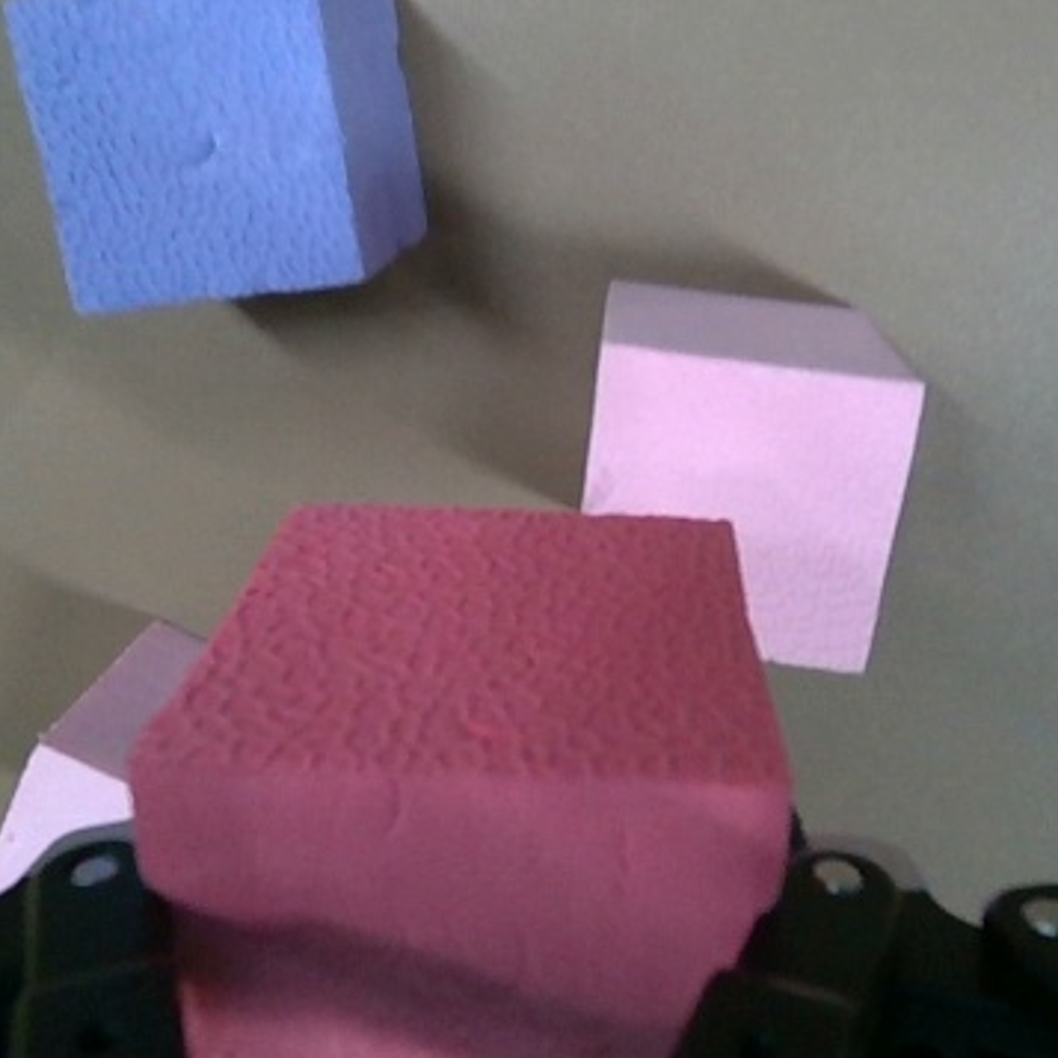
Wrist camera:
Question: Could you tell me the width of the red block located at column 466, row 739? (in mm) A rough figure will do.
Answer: To fit around the red block located at column 466, row 739, the fingers should spread 57 millimeters.

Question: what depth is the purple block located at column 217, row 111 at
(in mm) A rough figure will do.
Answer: In camera coordinates, the purple block located at column 217, row 111 has a depth of 208 millimeters.

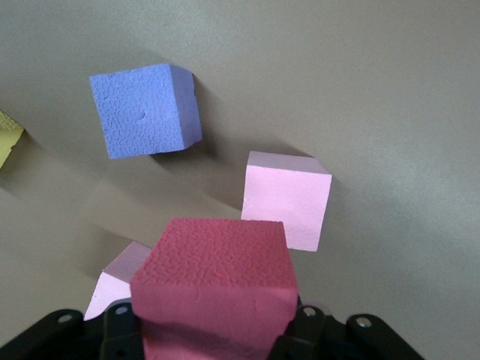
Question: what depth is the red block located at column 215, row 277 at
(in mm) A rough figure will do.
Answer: In camera coordinates, the red block located at column 215, row 277 has a depth of 104 millimeters.

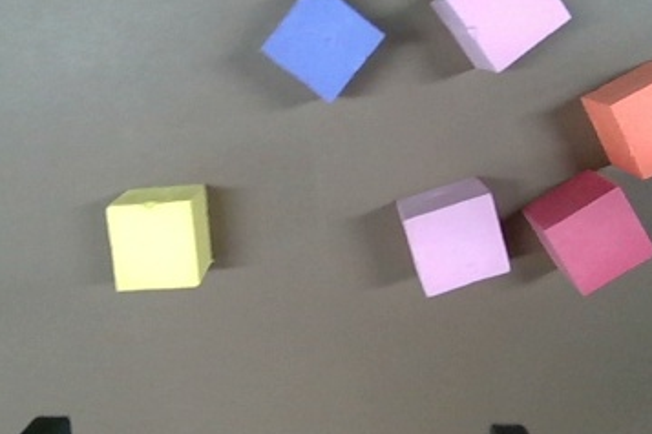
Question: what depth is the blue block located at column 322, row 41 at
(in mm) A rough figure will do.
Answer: In camera coordinates, the blue block located at column 322, row 41 has a depth of 464 millimeters.

